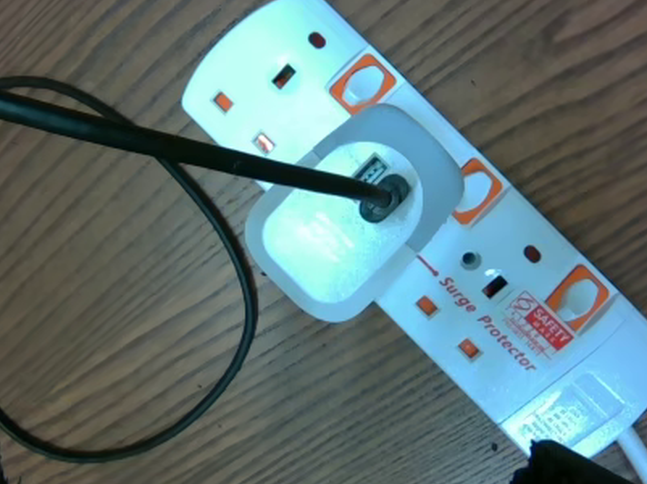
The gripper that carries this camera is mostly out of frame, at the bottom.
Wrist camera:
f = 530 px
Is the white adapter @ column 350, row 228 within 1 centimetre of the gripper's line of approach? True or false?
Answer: false
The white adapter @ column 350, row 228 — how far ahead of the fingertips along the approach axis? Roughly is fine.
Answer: 8 centimetres ahead.
